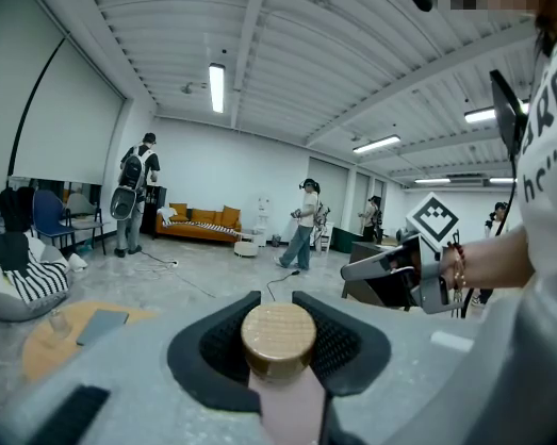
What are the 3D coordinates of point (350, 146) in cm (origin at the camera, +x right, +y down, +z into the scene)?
(194.1, -201.0, 378.2)

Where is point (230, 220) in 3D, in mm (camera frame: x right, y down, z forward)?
(-1083, -31, 3528)

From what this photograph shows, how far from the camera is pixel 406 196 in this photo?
5205mm

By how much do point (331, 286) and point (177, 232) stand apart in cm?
291.5

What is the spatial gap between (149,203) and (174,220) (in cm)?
62.5

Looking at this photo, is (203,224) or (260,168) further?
(260,168)

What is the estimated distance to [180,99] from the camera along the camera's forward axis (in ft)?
7.97

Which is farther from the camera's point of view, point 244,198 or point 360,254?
point 244,198

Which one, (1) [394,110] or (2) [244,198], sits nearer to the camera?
(1) [394,110]

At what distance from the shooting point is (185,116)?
2891mm

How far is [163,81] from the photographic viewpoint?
1825 millimetres

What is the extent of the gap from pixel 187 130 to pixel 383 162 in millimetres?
5486

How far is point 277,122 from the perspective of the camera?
326.8 cm

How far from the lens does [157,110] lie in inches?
103.69

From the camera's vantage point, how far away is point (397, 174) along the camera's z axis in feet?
15.01

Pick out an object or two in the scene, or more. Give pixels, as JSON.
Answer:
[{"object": "small container", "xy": [279, 341]}]

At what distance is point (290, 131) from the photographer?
11.855ft

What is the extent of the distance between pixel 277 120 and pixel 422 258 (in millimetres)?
3799
